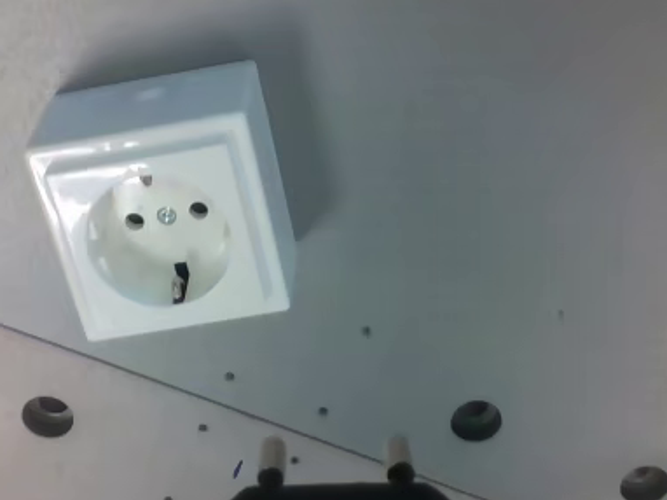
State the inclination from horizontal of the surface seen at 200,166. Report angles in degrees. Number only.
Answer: 4
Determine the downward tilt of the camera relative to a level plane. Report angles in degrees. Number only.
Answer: 64
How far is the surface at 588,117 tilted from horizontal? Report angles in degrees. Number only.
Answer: 0
